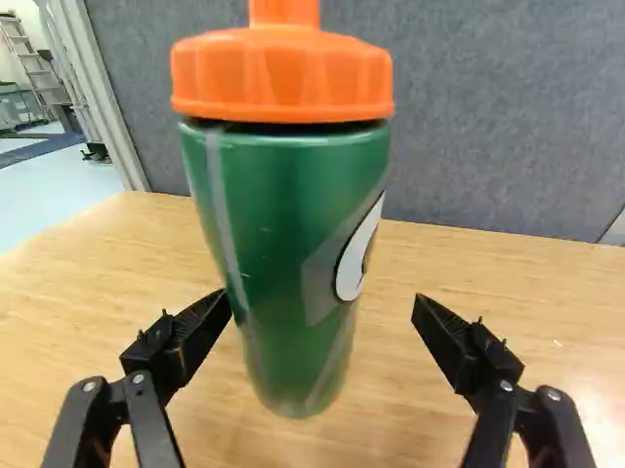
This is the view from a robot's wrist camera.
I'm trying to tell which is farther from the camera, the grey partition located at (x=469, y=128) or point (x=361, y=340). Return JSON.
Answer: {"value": "grey partition located at (x=469, y=128)"}
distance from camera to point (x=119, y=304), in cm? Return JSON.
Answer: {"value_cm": 23.4}
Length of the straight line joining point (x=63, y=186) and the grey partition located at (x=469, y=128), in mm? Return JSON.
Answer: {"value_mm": 3047}
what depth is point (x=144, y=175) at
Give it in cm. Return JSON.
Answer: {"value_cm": 44.6}
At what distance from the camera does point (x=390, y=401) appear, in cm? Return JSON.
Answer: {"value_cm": 17.2}
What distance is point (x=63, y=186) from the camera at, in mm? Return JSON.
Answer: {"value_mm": 2025}
